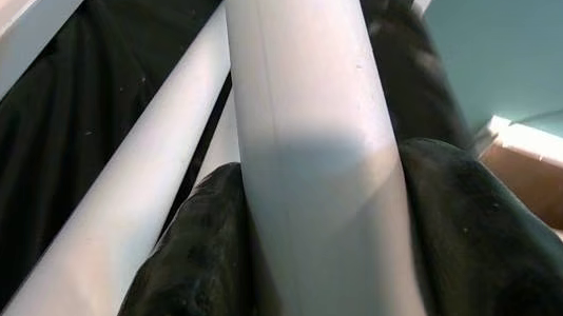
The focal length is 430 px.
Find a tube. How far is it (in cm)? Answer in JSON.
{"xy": [344, 314], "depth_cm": 6.8}
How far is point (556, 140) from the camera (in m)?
0.85
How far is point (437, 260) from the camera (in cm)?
6.8
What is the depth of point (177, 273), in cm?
6.0
